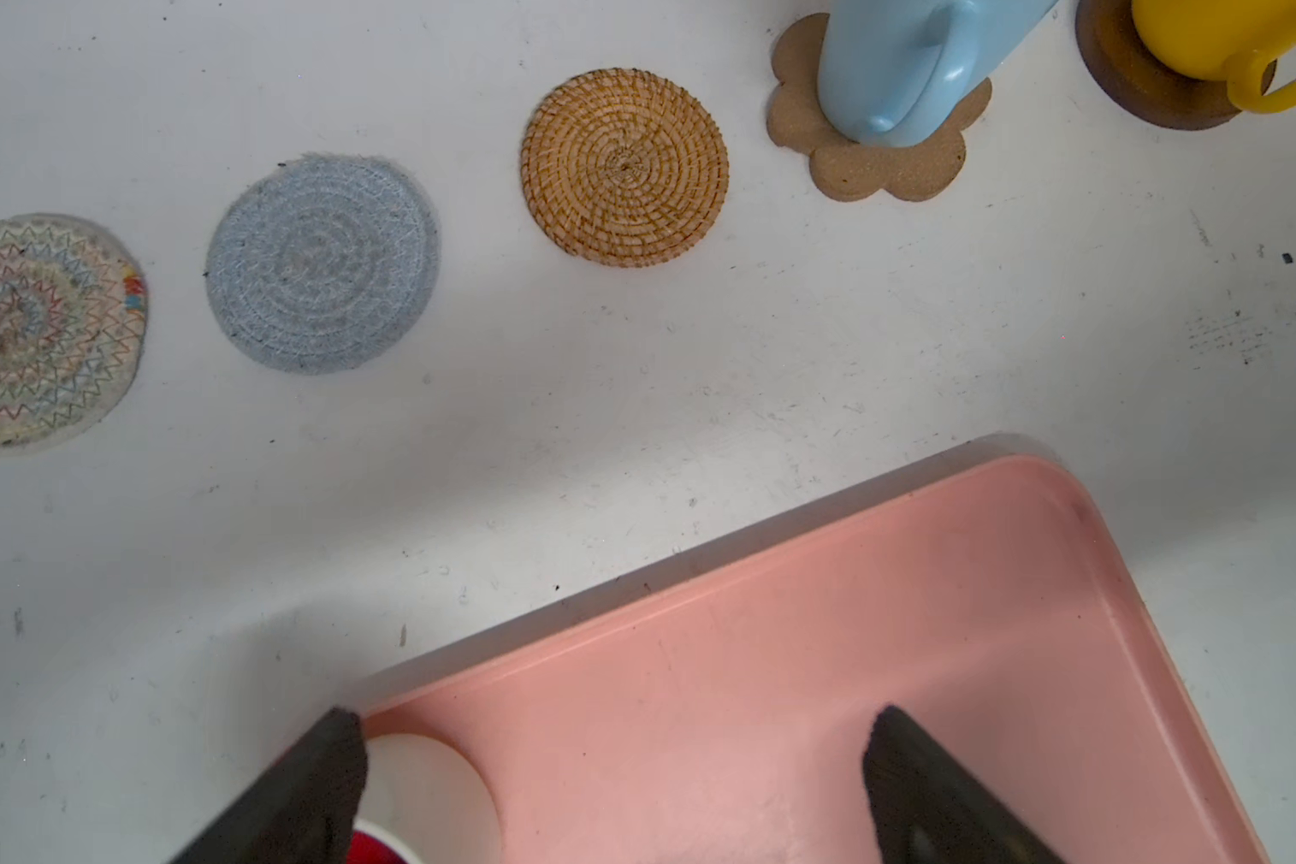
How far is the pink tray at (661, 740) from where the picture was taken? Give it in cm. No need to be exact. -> 24 centimeters.
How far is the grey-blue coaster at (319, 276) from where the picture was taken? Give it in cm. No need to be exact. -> 27 centimeters.
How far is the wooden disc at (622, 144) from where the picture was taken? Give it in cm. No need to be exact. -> 30 centimeters.
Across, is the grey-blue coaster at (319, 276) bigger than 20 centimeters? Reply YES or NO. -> NO
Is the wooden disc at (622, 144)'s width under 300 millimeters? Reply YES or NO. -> YES
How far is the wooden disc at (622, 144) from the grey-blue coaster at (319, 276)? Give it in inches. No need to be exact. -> That's roughly 6 inches.
